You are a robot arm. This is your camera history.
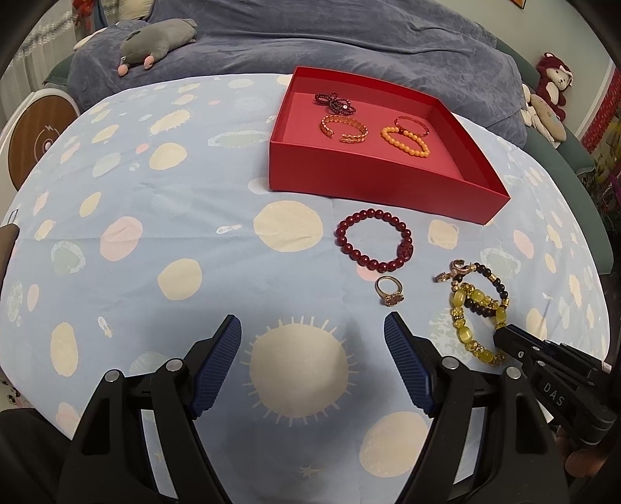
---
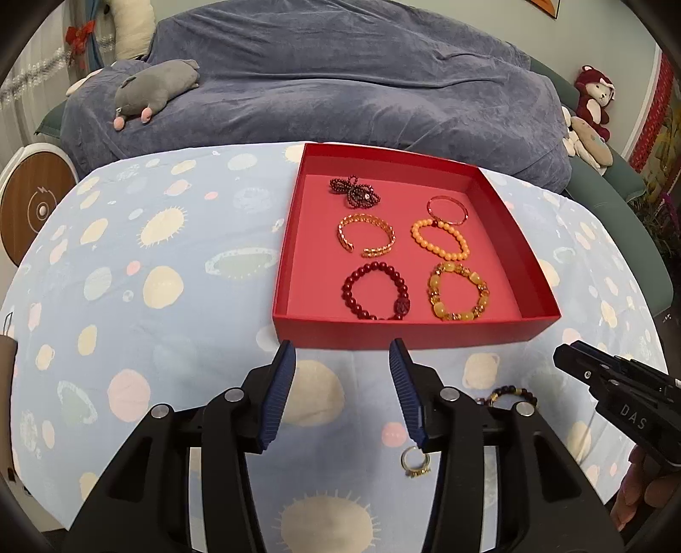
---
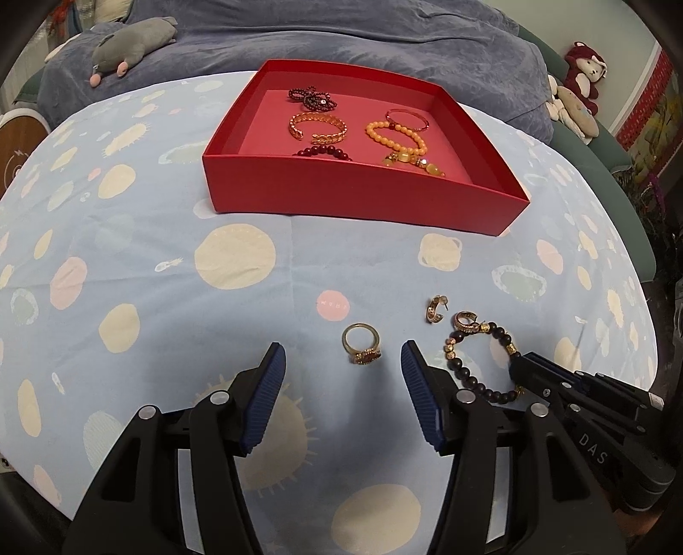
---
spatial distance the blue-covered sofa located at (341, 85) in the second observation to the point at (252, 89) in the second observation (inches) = 13.3
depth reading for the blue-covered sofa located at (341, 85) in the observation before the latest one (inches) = 31.0
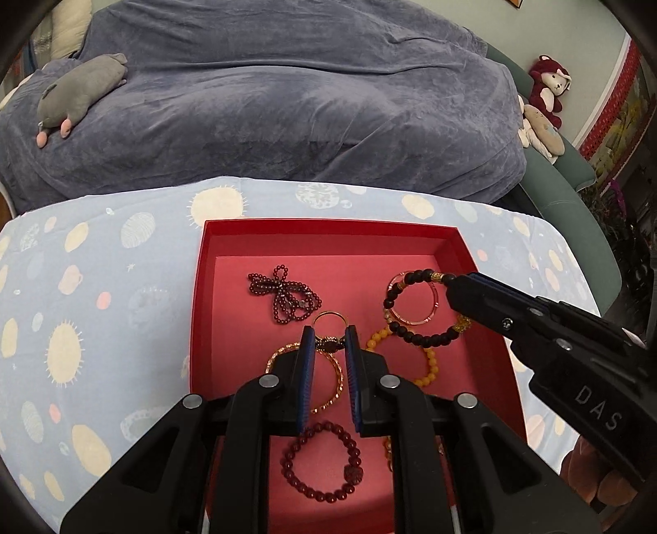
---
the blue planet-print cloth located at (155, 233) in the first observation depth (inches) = 6.5
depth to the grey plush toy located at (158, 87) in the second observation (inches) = 22.7
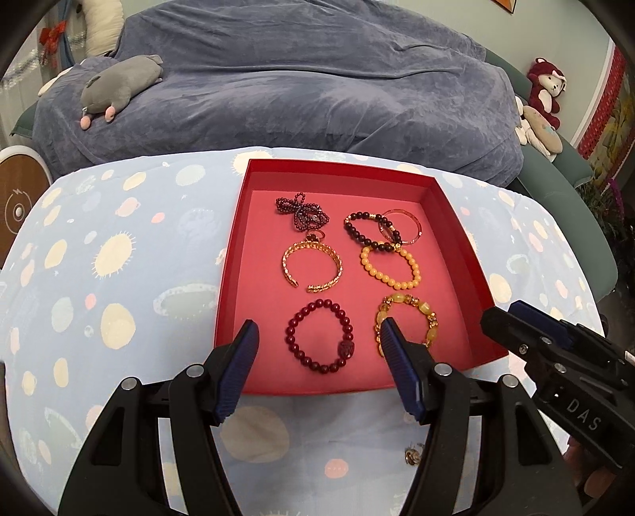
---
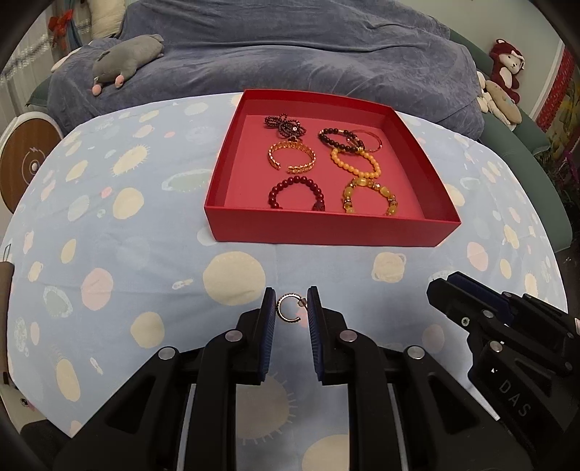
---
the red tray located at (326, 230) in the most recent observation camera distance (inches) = 7.3
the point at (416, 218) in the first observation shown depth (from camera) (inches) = 8.2
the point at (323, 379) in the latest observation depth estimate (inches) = 2.6
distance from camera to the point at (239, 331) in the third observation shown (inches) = 5.3
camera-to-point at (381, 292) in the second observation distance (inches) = 9.0
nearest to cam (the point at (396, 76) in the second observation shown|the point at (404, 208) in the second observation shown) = point at (404, 208) in the second observation shown
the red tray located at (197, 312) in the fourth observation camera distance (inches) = 5.8
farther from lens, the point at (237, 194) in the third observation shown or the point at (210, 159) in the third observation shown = point at (237, 194) in the third observation shown
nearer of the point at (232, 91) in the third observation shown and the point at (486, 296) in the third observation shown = point at (486, 296) in the third observation shown
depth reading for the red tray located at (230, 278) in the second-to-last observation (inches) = 7.4
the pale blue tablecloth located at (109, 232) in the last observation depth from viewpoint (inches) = 7.5
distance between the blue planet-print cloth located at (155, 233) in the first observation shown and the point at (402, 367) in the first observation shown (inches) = 7.7
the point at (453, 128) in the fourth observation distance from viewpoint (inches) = 28.2
